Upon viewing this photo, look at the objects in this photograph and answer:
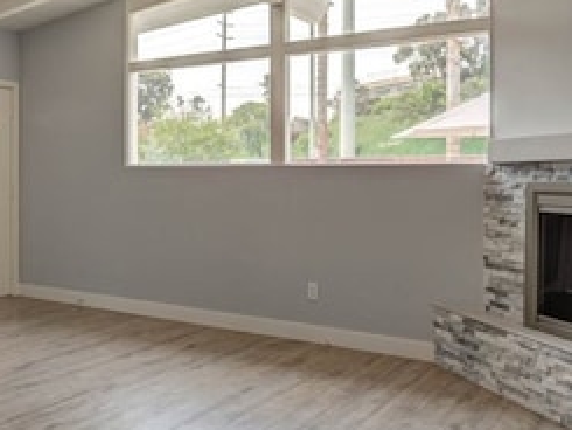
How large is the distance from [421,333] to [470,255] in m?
0.61

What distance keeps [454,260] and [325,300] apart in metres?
0.95

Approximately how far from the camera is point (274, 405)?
3782mm

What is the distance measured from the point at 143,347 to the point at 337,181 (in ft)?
5.94

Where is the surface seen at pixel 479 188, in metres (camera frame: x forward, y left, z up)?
(4.74, -1.17, 0.17)

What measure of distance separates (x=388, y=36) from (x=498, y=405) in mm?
2451

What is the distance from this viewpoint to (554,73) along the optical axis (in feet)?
14.0

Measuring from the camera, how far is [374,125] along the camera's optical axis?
16.8 ft

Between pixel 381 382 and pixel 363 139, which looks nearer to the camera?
pixel 381 382

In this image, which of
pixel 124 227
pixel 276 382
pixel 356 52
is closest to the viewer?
pixel 276 382

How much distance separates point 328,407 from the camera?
3790 mm

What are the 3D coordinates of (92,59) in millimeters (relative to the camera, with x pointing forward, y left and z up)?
(6215, 1778, 1428)

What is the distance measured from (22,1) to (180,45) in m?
1.36

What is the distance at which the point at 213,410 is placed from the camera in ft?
12.0

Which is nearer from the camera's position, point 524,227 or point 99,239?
point 524,227

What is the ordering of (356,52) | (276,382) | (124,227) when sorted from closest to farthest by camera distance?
(276,382), (356,52), (124,227)

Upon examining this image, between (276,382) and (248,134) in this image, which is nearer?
(276,382)

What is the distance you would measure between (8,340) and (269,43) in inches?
117

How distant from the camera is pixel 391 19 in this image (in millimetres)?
5022

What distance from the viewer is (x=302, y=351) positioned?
4970mm

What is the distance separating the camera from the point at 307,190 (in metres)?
5.30

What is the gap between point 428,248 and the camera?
490 cm

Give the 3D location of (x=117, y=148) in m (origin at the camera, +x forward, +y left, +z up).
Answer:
(6.11, 1.51, 0.60)
